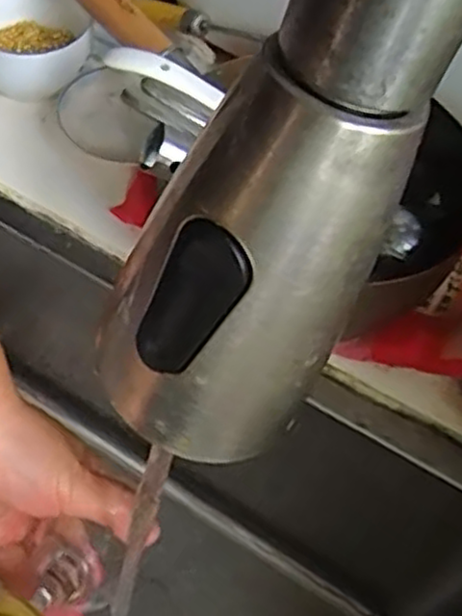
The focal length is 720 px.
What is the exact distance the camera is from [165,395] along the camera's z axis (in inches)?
6.26

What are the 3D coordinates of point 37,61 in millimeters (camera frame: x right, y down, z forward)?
(-133, -169, 466)

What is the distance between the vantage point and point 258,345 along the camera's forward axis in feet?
0.473

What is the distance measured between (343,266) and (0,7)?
0.476 meters

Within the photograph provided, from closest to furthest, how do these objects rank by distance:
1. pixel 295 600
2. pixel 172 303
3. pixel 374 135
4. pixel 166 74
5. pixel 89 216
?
pixel 374 135
pixel 172 303
pixel 166 74
pixel 89 216
pixel 295 600

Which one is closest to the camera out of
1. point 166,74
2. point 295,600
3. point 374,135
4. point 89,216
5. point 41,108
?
point 374,135

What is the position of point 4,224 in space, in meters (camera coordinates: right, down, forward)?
(-0.148, -0.054, 0.458)

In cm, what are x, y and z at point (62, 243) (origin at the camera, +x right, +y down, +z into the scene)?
(-10.8, -4.1, 45.4)

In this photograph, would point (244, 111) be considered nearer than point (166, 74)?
Yes

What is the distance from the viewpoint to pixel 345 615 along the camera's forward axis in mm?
571

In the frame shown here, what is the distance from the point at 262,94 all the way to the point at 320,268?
0.108 feet

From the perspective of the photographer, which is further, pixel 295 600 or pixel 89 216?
pixel 295 600

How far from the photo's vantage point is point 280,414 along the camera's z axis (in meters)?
0.165

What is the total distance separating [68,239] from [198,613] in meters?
0.289

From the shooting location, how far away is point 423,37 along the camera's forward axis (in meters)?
0.102

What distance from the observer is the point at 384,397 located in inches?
17.03

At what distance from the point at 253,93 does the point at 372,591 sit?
51.1cm

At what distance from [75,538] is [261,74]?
0.347 meters

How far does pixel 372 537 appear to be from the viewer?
1.762ft

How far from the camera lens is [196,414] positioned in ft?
0.525

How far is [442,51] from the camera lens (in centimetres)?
10.6

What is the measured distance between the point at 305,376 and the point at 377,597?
456mm
